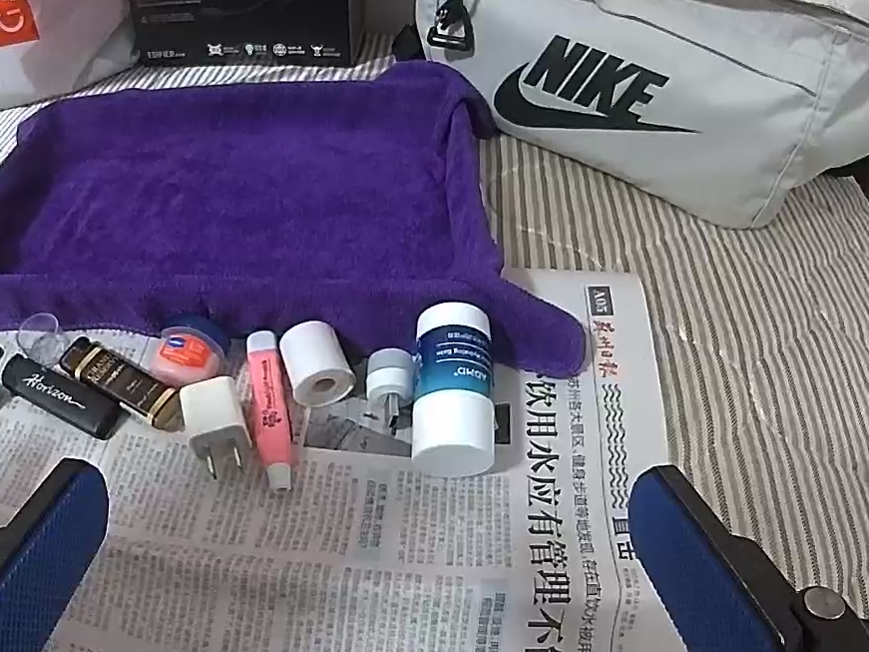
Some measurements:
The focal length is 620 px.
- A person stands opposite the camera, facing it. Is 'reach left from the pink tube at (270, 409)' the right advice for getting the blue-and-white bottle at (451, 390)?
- yes
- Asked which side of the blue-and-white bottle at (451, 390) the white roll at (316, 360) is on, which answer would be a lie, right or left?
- right
